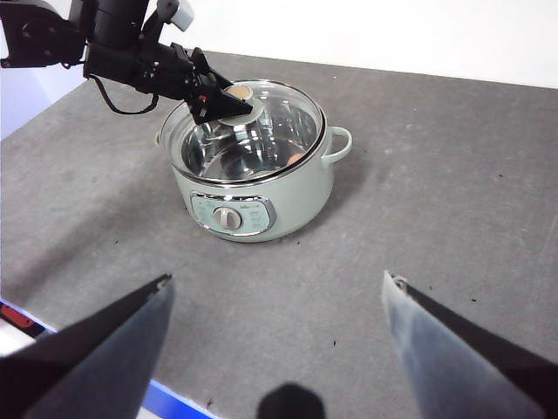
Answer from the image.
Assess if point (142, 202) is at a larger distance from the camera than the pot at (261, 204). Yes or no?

Yes

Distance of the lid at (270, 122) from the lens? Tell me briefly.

The lid at (270, 122) sits 65.0 cm from the camera.

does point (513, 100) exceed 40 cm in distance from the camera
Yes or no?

Yes

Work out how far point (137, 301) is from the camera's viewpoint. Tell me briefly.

Point (137, 301) sits 10.4 cm from the camera.

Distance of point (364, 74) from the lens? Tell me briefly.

From the viewpoint of this photo, point (364, 74) is 91.0 cm away.

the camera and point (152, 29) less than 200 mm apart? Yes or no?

No

